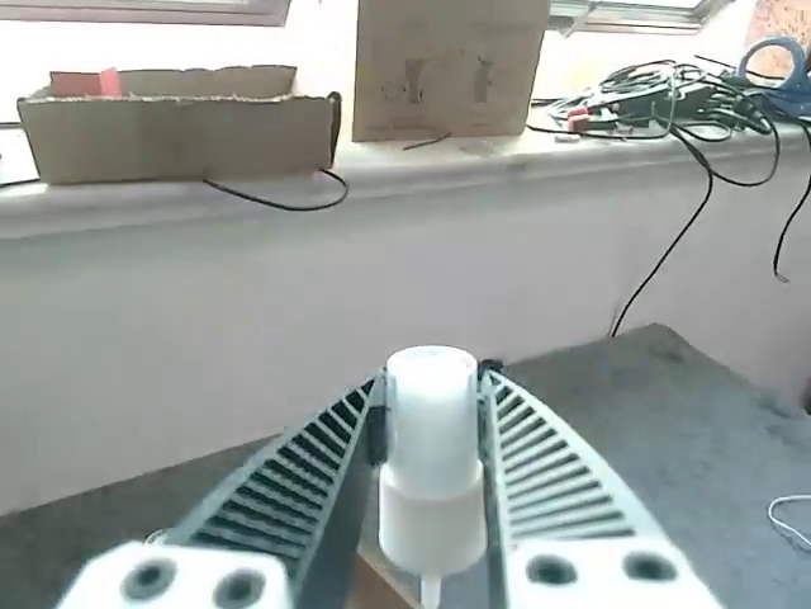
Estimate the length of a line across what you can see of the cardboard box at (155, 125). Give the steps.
True size ≈ 18.2 cm
Edge pixels: (25, 130), (339, 119)
Size in the image = √((339 − 25)² + (130 − 119)²) = 314 px
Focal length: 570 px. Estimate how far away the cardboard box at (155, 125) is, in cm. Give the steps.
Distance from the camera = focal length × true size / size in the image = 570 × 18.2 / 314 = 33.0 cm
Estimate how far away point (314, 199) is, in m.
0.406
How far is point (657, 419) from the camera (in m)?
0.606
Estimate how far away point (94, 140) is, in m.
0.341
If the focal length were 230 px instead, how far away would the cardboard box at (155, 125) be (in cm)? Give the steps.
Distance from the camera = focal length × true size / size in the image = 230 × 18.2 / 314 = 13.3 cm
